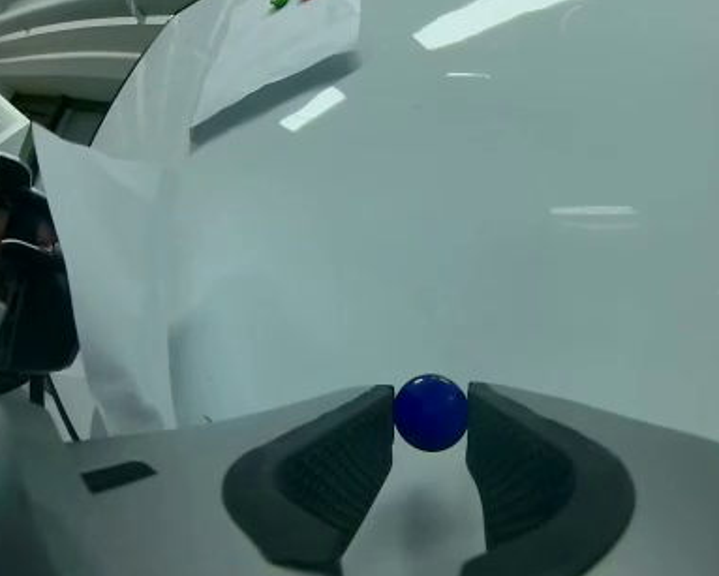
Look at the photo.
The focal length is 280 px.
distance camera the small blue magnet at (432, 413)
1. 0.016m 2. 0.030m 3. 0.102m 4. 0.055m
3.
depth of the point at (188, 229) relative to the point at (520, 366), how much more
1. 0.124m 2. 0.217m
1.
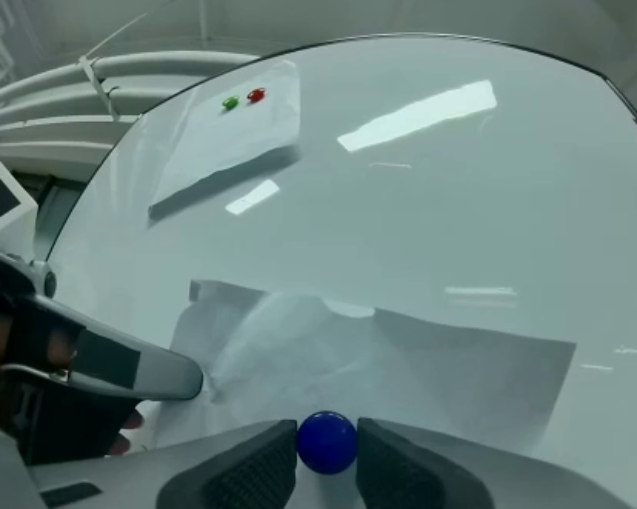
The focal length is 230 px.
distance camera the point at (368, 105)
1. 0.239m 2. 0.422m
1.
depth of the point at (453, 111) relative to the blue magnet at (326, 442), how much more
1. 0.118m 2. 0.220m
1.
